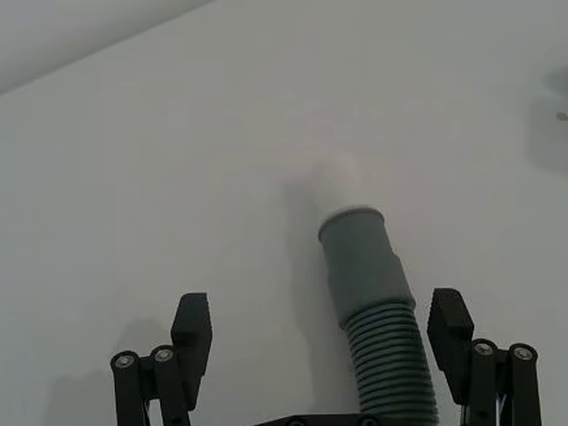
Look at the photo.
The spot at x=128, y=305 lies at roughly 8.3 in from the camera.
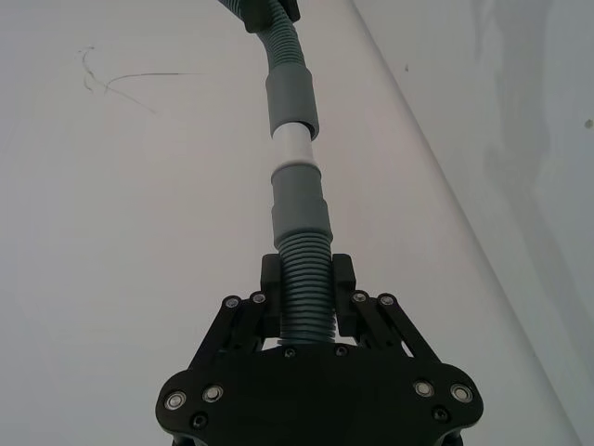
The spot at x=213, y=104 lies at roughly 18.9 in from the camera.
